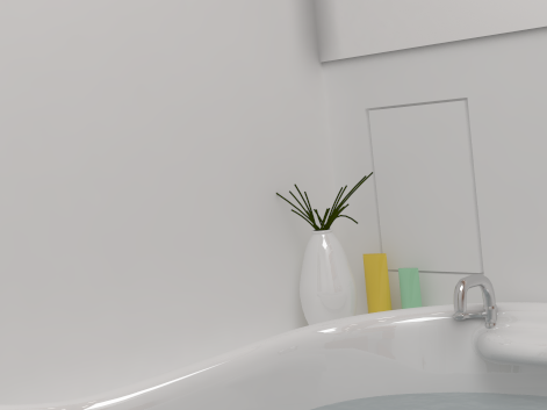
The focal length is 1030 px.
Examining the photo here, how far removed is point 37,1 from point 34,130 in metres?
0.21

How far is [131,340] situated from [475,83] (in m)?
0.79

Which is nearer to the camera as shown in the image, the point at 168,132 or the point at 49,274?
the point at 49,274

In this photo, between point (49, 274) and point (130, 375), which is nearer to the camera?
point (49, 274)

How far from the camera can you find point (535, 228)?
189cm

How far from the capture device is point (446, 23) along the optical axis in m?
1.95

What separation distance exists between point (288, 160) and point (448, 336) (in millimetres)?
494

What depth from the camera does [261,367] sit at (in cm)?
169

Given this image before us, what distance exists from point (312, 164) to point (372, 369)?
0.50 m

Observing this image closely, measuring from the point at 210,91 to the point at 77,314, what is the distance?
19.9 inches

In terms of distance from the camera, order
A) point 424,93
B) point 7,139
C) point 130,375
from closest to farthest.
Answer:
1. point 7,139
2. point 130,375
3. point 424,93

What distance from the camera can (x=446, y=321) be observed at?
1.85 metres

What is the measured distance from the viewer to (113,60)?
1781 mm

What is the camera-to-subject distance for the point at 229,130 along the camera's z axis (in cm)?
198

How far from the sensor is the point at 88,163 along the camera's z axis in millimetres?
1740

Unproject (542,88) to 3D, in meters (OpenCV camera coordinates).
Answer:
(0.47, -0.20, 1.84)

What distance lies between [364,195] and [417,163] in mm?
153

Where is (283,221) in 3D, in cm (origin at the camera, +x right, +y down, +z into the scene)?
(2, 3, 208)

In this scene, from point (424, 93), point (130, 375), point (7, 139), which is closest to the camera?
point (7, 139)

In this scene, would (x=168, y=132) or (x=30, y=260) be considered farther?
(x=168, y=132)

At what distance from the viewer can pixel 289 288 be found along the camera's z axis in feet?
6.87

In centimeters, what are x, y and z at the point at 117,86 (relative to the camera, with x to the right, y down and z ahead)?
(-27, -21, 179)

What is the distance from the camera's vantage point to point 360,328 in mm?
1835
